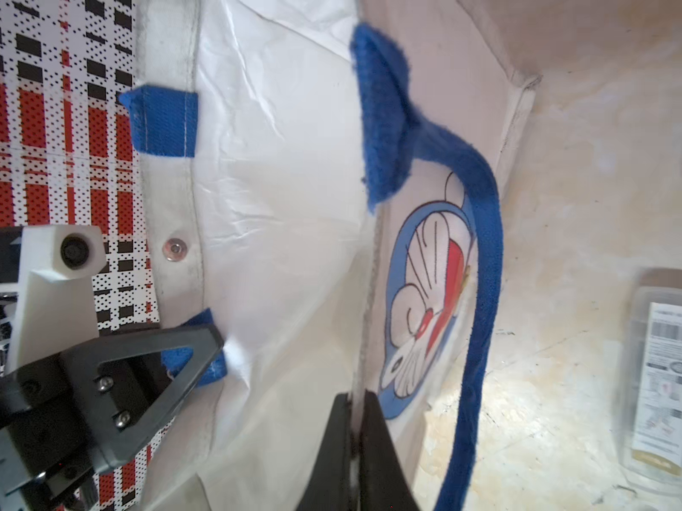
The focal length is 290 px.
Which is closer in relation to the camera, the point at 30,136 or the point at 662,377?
the point at 662,377

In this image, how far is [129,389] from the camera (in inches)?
6.69

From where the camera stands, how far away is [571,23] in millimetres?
226

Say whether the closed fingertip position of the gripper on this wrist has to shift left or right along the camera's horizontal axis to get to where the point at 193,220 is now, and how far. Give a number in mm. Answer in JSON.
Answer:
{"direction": "left", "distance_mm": 99}

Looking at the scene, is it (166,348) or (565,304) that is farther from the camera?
(565,304)

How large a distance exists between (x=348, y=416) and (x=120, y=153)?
575mm

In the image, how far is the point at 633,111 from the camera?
0.208 meters

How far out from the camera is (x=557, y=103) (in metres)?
0.234

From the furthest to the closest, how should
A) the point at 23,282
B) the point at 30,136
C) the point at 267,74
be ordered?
the point at 30,136 → the point at 267,74 → the point at 23,282

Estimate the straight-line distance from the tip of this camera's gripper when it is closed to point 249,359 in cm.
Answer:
11.5

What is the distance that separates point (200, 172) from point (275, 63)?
88mm

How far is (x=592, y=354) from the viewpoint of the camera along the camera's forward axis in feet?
0.754

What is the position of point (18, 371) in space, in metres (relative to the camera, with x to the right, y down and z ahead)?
(-0.158, 0.053, 0.143)

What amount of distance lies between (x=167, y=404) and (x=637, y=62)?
0.385m

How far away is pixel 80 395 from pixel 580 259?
1.157ft

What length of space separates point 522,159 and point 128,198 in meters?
0.584

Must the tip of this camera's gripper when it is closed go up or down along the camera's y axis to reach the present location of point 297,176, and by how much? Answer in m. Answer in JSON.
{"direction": "up", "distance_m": 0.112}

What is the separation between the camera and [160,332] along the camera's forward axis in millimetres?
168

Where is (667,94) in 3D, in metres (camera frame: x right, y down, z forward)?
(0.230, -0.106, 0.198)

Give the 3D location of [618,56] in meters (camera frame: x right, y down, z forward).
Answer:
(0.209, -0.140, 0.212)

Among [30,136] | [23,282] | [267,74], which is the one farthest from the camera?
[30,136]

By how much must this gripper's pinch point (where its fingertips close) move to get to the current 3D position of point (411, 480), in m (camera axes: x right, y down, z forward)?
(0.077, 0.186, 0.228)

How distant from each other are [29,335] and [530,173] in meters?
0.361

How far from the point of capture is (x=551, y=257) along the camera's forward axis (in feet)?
0.793

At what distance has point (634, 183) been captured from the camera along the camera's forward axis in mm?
209

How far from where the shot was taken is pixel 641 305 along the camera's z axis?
211 millimetres

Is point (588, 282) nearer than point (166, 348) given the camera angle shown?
No
